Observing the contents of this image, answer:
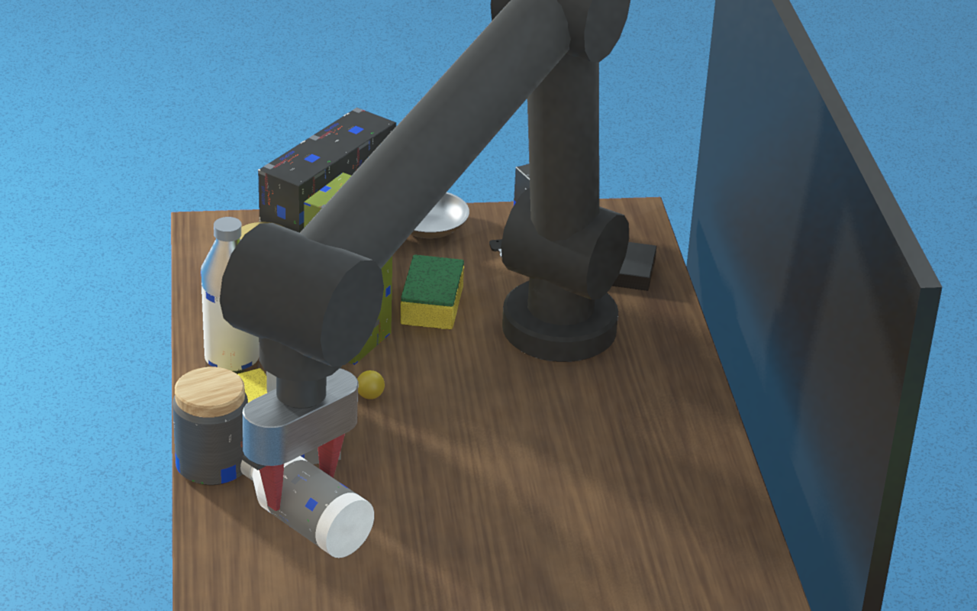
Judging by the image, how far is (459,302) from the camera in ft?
8.408

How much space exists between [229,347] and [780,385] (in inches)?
24.30

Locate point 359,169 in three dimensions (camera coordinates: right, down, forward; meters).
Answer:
(-0.122, -0.128, 2.031)

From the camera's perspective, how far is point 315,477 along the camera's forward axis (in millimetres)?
2059

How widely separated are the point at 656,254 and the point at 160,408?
118.9cm

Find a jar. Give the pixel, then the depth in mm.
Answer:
(209, 425), 2213 mm

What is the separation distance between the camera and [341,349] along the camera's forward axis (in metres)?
1.947

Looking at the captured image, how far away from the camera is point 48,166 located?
4.194 meters

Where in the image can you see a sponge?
(432, 292)

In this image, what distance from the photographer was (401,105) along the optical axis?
4452mm

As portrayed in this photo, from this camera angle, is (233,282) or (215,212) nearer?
(233,282)

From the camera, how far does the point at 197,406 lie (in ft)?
7.236

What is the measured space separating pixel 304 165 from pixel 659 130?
2.003m

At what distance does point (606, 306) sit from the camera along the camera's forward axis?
251.0cm

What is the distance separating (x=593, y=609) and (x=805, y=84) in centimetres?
59.5

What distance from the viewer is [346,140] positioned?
254.3cm

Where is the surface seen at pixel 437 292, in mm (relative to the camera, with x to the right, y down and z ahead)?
(-59, -15, 2513)

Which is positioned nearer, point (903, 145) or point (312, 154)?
point (312, 154)

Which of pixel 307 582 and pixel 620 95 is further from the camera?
pixel 620 95
